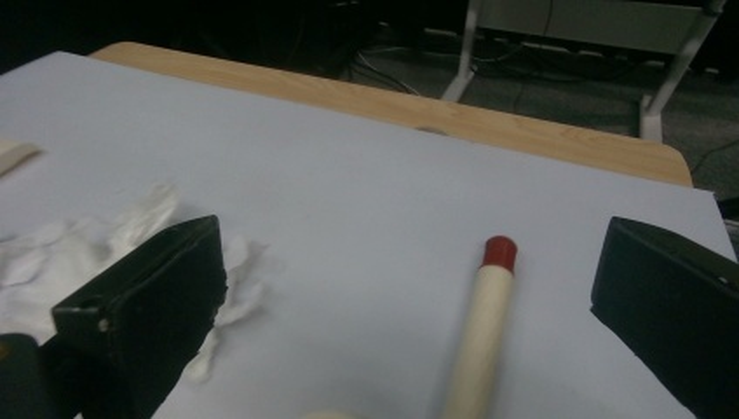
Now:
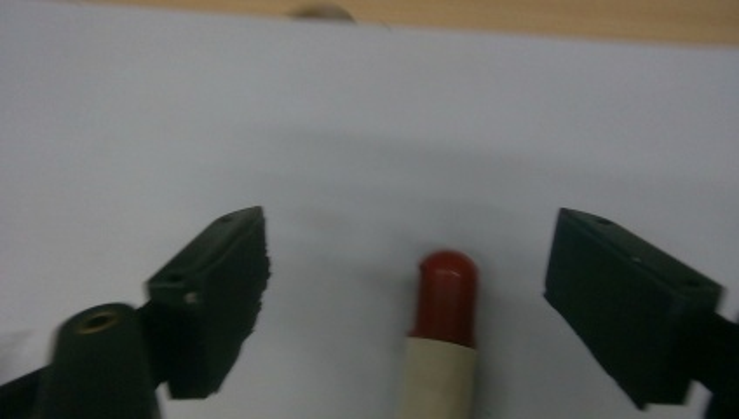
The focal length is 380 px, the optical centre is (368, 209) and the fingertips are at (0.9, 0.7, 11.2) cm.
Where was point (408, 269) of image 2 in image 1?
[479, 243]
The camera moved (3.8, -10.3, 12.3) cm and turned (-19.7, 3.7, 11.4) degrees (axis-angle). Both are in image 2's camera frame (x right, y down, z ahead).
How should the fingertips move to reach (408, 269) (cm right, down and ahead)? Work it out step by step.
In image 1: (479, 243)
Lens distortion: small
Corrected for the turn = (479, 243) rotated by (19.7, -3.7, -11.4) degrees = (448, 90)
Shift in y = 90 − 269 = -179 px
Pixels from centre = 90 − 209 = -119 px
Depth = (focal length × move down − pixels from centre × move ahead) ÷ shift = (380 × (-10.3) − (-119) × 12.3) ÷ (-179) = (-3914 − (-1463.7)) ÷ (-179) = -2450.3 ÷ (-179) = 13.7 cm
Right of the camera = (x − centre x) × depth ÷ focal length = (408 − 368) × 13.7 ÷ 380 = 1.4 cm
Down from the camera = (y − centre y) × depth ÷ focal length = (269 − 209) × 13.7 ÷ 380 = 2.2 cm
From the fingertips = (right, down, depth) − fingertips = (1.4, 2.2, 13.7) − (0.9, 0.7, 11.2) = (0.5, 1.5, 2.5) cm
Would closing now pinch that exact spot? no
